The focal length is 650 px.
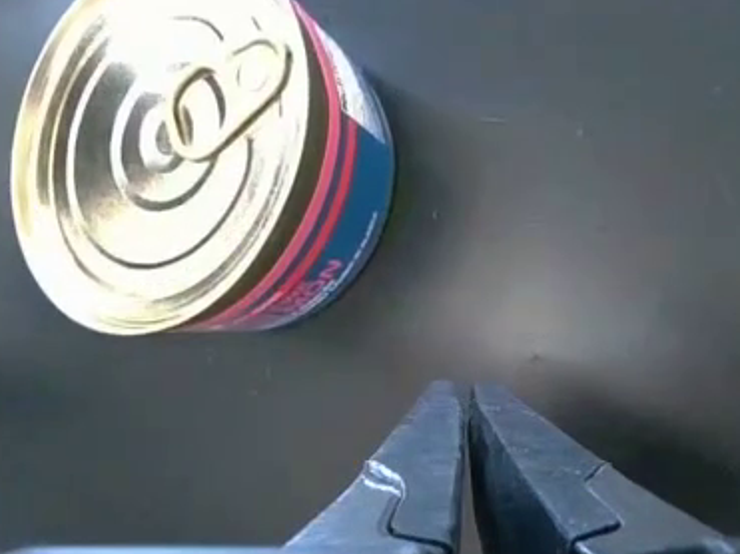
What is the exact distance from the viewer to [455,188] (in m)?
0.15

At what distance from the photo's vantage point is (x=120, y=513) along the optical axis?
195mm

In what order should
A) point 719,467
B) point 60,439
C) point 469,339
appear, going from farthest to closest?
point 60,439 → point 469,339 → point 719,467

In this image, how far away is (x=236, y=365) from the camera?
0.594 feet

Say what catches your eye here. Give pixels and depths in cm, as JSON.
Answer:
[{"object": "tin", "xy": [196, 140], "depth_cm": 13.7}]

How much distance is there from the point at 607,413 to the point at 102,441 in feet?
0.50

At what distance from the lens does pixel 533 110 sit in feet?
0.49

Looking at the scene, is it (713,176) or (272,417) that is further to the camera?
(272,417)

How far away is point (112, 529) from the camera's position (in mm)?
196

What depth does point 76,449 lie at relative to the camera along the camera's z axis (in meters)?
0.21

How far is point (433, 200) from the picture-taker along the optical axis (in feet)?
0.52

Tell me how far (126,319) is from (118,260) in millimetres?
14

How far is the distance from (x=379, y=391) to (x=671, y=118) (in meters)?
0.09

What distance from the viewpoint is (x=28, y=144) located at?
162 millimetres

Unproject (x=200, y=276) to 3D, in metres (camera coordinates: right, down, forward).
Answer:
(-0.034, 0.000, 0.132)

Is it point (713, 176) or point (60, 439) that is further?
point (60, 439)

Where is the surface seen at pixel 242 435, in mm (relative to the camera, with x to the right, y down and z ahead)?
(-34, 43, 177)
